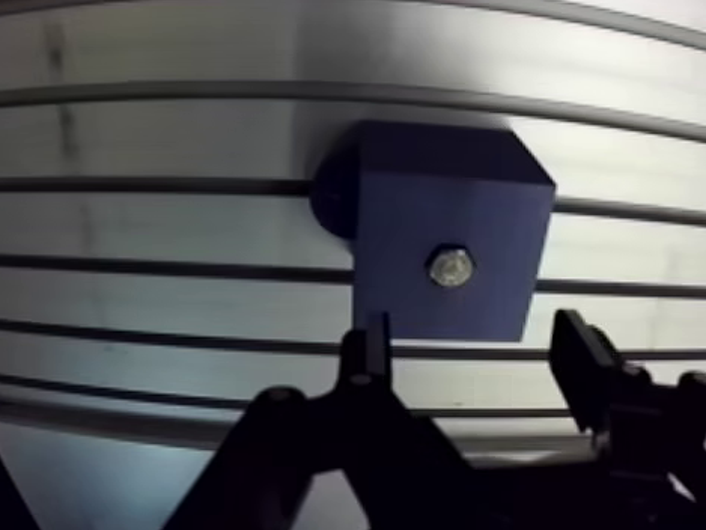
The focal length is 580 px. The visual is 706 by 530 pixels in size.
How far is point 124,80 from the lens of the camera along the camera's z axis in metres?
0.256

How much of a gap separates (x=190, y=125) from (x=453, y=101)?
0.420 feet

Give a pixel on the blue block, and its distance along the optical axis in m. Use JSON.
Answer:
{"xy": [399, 211], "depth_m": 0.215}

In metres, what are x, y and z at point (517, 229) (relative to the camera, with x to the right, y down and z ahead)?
(0.063, -0.014, 0.217)

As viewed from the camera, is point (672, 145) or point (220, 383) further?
point (220, 383)

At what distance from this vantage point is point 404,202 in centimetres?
21.3

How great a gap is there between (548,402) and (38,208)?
33.7 cm

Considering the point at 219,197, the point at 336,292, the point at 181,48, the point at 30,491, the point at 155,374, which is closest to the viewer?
the point at 181,48

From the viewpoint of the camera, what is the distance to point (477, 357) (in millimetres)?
340

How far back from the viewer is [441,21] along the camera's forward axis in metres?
0.243

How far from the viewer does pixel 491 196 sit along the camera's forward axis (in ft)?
0.693

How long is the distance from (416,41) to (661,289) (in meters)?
0.211

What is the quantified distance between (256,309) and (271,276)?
0.022 metres

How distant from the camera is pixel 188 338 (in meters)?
0.341

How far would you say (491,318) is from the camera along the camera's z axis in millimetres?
238

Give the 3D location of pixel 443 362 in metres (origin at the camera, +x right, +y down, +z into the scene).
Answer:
(0.054, 0.058, 0.341)

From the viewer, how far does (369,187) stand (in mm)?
210

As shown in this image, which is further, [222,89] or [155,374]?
[155,374]
